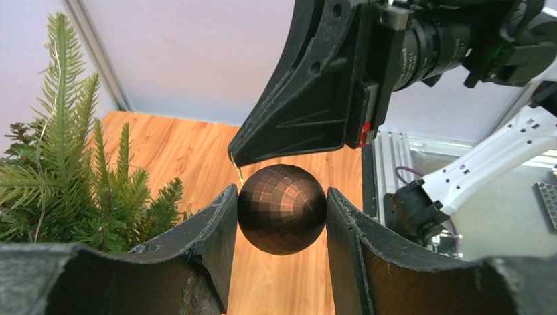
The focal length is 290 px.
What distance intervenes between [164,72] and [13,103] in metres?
0.314

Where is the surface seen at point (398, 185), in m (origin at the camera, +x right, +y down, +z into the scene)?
(0.281, 0.066, 0.669)

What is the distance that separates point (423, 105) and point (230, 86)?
19.49 inches

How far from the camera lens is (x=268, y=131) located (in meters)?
0.188

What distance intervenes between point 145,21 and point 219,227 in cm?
72.2

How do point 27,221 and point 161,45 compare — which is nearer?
point 27,221

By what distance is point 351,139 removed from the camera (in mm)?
204

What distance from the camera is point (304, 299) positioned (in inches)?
19.66

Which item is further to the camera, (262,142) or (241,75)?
(241,75)

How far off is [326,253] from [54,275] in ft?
1.849

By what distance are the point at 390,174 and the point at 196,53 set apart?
1.818 feet

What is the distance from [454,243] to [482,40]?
1.539 ft

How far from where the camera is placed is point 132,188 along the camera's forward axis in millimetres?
235

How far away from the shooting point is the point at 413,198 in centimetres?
48.1

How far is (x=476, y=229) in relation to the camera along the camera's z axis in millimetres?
589

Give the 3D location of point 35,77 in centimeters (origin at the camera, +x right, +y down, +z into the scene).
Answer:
(-50.2, -16.4, 60.4)

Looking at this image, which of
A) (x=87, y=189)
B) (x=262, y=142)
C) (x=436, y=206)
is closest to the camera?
(x=262, y=142)

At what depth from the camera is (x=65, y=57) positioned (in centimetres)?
18.5

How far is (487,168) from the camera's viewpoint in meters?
0.415

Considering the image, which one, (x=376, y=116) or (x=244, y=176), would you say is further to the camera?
(x=244, y=176)

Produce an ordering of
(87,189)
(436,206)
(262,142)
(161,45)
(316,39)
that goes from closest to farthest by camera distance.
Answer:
(316,39)
(262,142)
(87,189)
(436,206)
(161,45)

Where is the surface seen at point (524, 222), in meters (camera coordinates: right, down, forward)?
(0.529, 0.140, 0.601)

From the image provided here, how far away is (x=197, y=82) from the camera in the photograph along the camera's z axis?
0.770m
